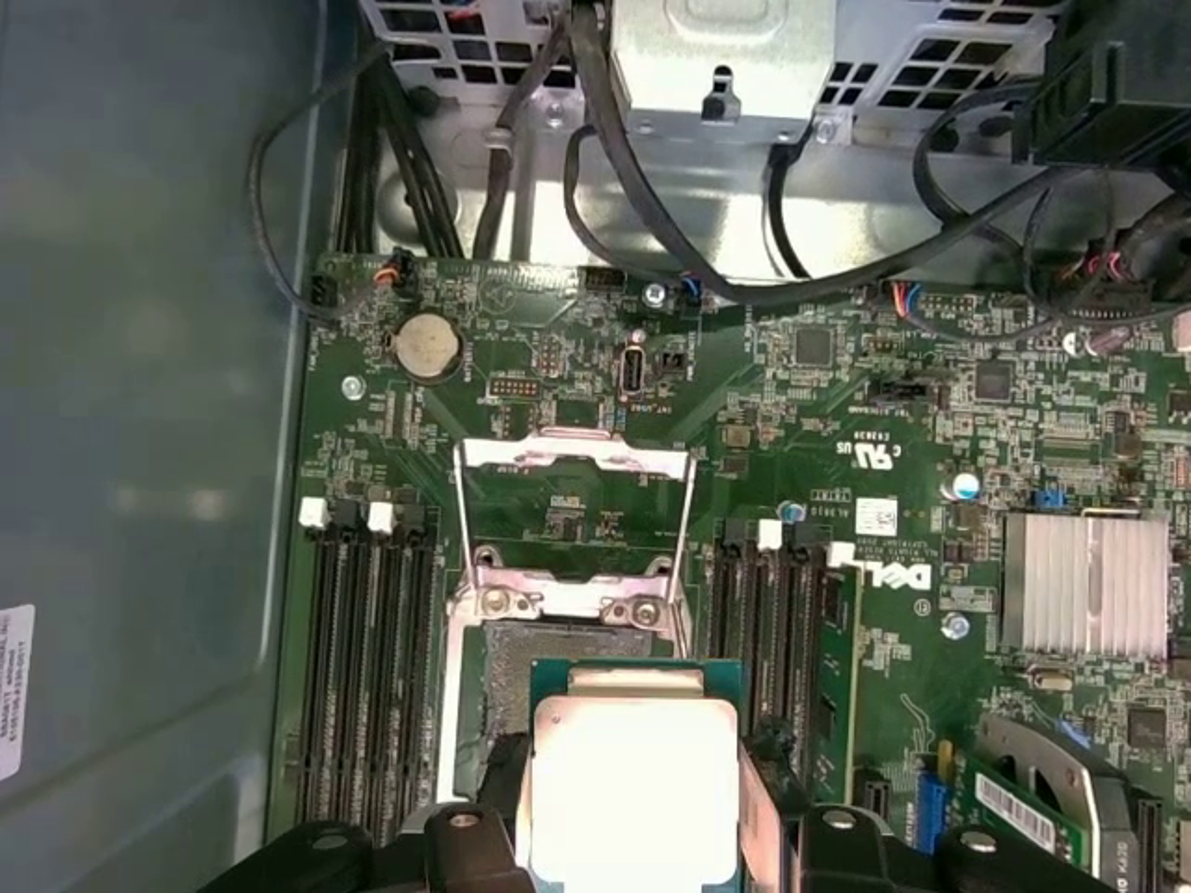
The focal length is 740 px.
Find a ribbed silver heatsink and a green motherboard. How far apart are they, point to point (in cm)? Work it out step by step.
Ribbed silver heatsink: at (1085, 575), depth ~ 22.3 cm
Green motherboard: at (832, 423), depth ~ 23.5 cm
Difference across the image ~ 8.8 cm
Depth difference = 23.5 - 22.3 = 1.2 cm
Total distance = sqrt(difference across the image**2 + depth difference**2) = sqrt(8.8**2 + 1.2**2) = 8.9 cm
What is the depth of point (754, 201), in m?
0.254
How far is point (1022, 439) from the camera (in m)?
0.234
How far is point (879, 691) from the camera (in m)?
0.230
